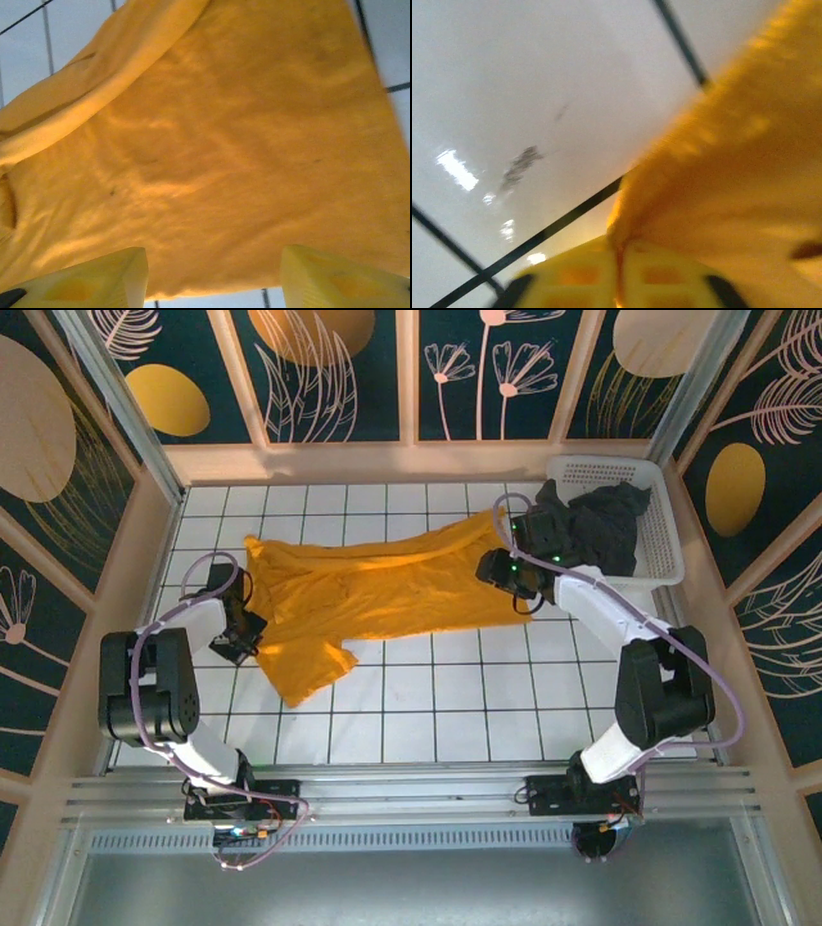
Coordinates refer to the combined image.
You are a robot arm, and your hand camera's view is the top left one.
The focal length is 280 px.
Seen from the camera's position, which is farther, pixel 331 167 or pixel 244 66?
pixel 244 66

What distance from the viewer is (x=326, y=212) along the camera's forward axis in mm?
182

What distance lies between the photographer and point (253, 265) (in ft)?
0.665

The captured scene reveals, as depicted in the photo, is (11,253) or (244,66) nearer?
(244,66)

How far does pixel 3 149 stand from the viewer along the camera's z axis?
30.6 cm

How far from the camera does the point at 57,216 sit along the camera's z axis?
29.4 centimetres

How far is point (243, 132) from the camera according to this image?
0.686 ft

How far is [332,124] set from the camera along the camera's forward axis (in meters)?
0.183

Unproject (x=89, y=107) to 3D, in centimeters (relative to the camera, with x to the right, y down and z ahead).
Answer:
(-11.2, -4.5, 26.8)

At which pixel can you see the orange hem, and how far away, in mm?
[218,290], 214 mm

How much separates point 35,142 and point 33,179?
0.172 feet

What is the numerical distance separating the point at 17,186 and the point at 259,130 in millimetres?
297

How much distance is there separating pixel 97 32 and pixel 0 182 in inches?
8.84

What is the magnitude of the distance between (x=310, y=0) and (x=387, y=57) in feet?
0.215

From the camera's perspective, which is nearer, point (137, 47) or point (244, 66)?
point (244, 66)

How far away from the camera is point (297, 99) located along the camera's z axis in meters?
0.193

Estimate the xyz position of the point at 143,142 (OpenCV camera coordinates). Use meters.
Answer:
(-0.055, -0.010, 0.248)

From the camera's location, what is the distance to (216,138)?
0.716 feet
